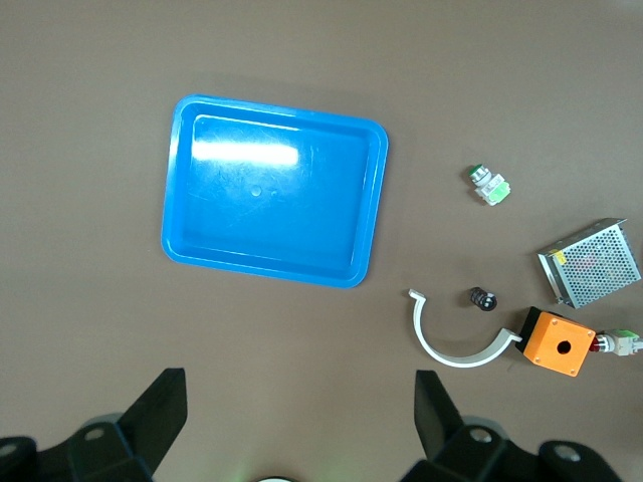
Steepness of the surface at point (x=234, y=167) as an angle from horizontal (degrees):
0
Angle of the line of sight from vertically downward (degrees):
7
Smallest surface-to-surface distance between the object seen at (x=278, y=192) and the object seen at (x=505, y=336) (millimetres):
79
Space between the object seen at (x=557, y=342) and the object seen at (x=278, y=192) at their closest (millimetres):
271
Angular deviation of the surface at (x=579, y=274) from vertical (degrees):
88
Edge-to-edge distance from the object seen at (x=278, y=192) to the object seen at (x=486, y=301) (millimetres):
177
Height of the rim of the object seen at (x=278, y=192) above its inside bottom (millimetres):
27
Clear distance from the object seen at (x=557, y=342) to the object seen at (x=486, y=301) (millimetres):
69
